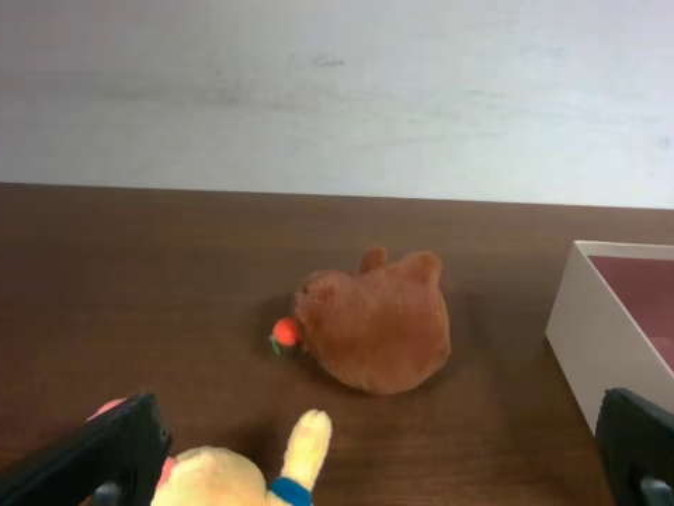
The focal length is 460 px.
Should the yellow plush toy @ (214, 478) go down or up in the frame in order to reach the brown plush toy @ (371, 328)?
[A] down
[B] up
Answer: [B]
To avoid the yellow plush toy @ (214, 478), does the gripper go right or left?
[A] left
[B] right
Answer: [B]
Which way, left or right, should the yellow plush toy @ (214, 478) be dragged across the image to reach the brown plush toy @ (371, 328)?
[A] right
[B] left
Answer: [A]
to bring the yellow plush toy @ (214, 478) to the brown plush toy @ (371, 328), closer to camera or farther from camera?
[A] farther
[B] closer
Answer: [A]
